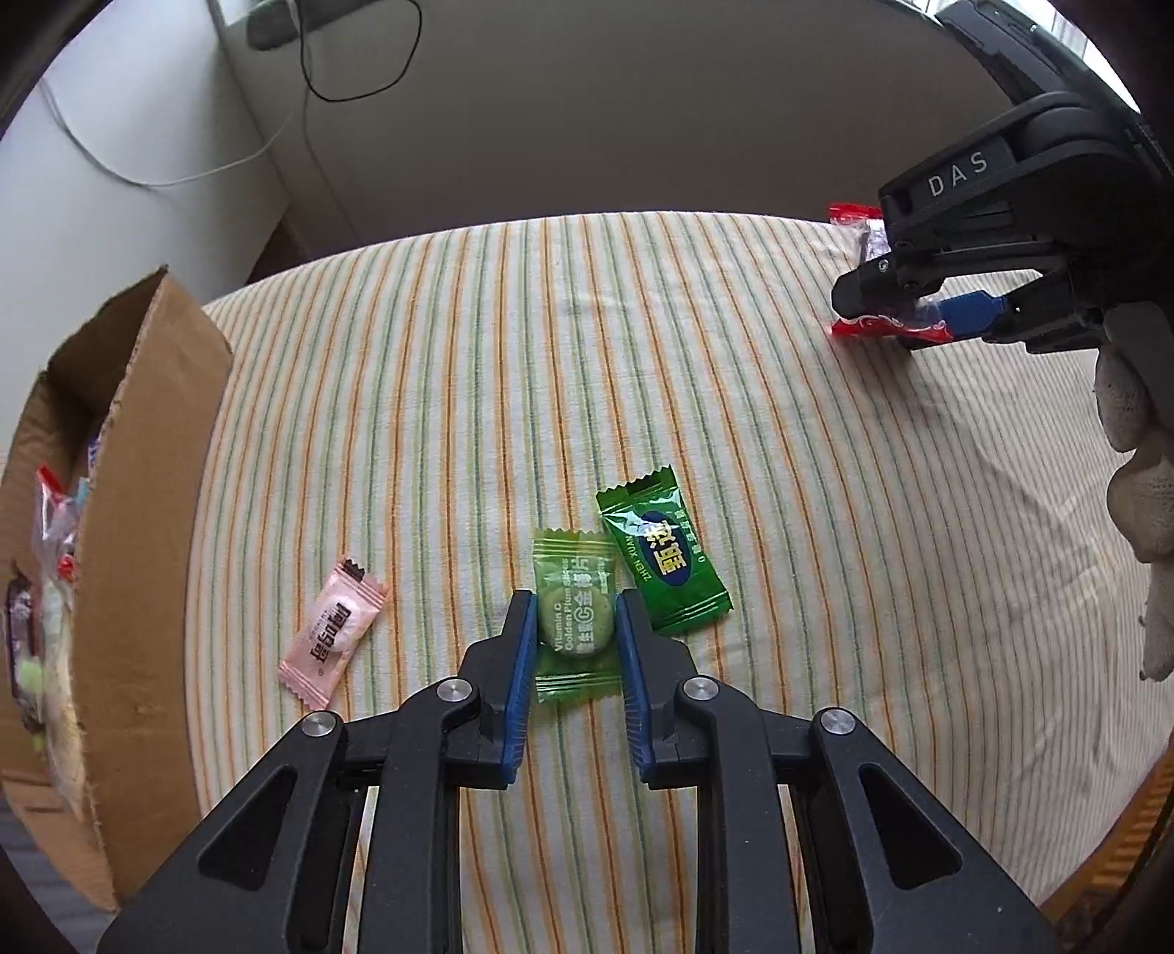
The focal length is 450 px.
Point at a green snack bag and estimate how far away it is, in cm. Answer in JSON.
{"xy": [679, 584], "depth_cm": 12.3}
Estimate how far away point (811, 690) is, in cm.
11.4
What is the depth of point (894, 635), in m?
0.118
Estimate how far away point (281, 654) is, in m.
0.120
